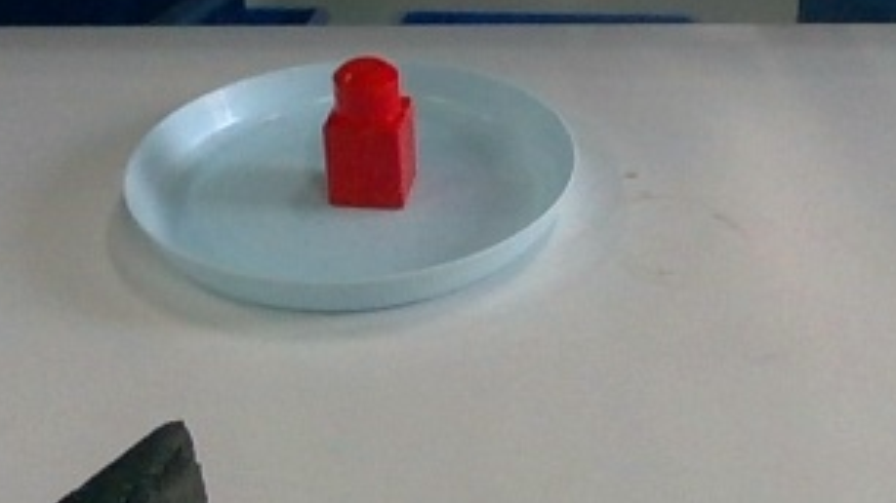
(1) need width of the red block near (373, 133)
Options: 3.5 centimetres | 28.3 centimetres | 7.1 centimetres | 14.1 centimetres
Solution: 3.5 centimetres
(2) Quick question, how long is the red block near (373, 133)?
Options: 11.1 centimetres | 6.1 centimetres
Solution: 6.1 centimetres
